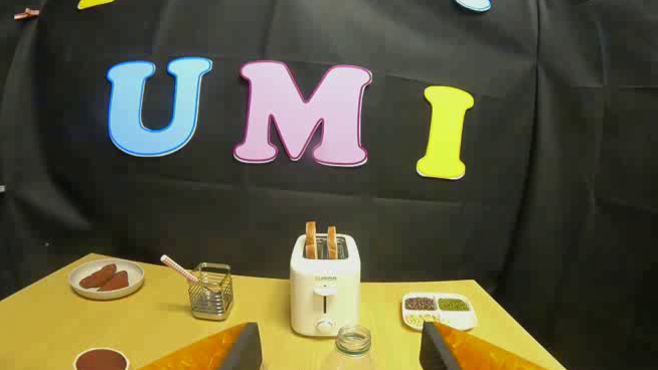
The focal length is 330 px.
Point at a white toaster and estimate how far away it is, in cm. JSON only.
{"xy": [321, 279], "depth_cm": 50.9}
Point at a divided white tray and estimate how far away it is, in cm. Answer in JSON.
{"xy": [460, 319], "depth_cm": 57.7}
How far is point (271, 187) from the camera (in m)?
0.818
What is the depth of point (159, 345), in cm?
43.3
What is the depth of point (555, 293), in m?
0.828
